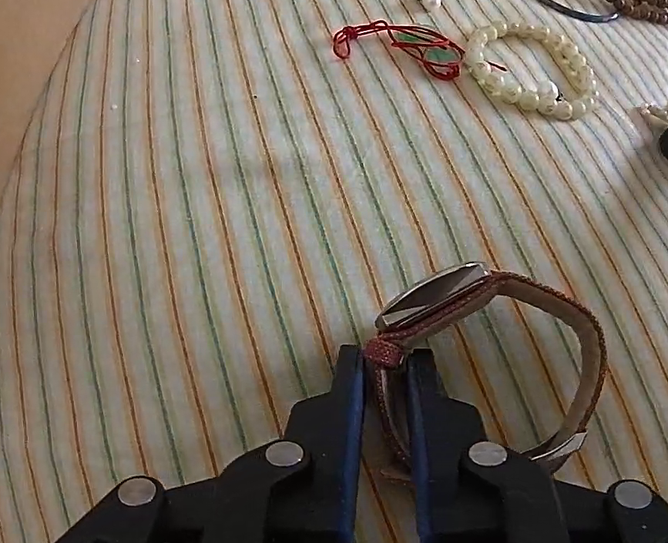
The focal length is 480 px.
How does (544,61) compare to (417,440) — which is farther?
(544,61)

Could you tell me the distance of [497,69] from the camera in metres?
0.169

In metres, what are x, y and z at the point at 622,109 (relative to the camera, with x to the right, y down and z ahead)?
(0.121, -0.068, 0.166)

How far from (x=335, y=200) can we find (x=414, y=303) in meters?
0.044

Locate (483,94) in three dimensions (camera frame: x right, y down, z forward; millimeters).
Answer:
(56, -67, 164)

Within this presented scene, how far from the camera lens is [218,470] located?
0.365ft

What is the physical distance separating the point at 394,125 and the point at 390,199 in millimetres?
30

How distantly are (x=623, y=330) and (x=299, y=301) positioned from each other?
0.098 m

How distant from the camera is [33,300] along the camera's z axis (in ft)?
0.420

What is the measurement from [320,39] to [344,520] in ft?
0.555

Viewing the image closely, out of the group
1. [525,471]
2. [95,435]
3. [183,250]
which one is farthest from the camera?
[183,250]

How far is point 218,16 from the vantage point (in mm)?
181

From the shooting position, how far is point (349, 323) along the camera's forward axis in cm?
12.7

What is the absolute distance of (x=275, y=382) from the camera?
0.397 ft

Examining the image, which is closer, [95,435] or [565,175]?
[95,435]

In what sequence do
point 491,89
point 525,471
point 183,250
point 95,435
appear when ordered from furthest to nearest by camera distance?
point 491,89, point 183,250, point 95,435, point 525,471

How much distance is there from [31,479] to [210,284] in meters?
0.082

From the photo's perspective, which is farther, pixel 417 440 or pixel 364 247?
pixel 364 247

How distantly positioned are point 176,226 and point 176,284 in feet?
0.063

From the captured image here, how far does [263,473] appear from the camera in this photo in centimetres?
7.6

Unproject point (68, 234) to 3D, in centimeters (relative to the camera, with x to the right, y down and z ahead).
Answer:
(-8.7, -1.1, 13.7)

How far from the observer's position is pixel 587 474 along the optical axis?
109 millimetres

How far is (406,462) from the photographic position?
110mm
